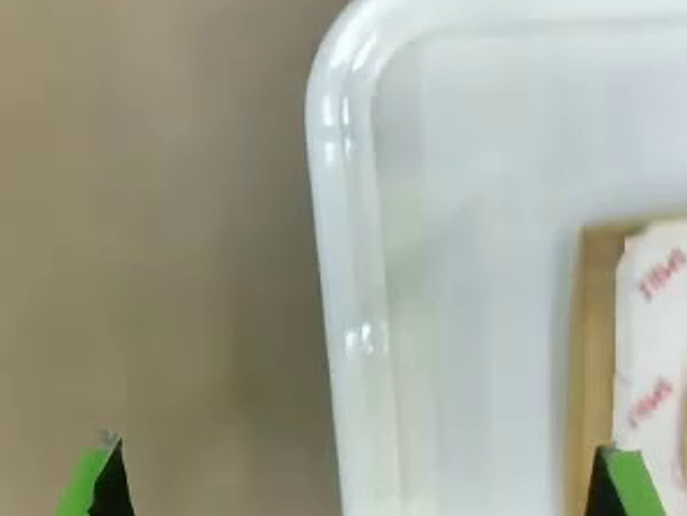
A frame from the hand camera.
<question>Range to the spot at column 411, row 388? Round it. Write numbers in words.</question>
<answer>Twenty-seven centimetres</answer>
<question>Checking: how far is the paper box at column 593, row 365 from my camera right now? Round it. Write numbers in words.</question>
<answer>Twenty-seven centimetres</answer>
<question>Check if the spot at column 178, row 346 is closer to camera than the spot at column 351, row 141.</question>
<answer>Nope</answer>
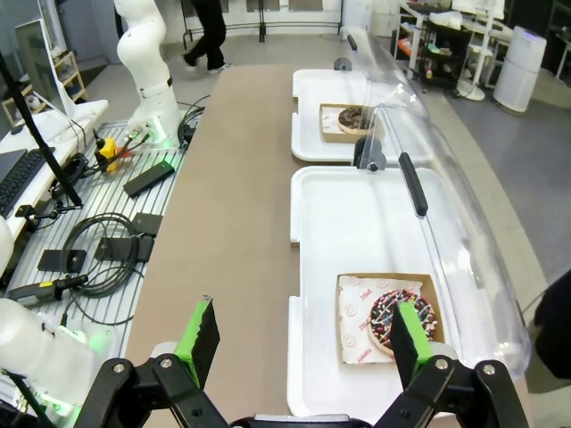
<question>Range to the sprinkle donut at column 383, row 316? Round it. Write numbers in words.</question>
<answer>Forty-two centimetres</answer>
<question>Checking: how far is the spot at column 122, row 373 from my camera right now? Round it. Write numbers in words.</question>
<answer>Nine centimetres</answer>
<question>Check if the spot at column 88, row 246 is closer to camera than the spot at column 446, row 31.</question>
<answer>Yep</answer>
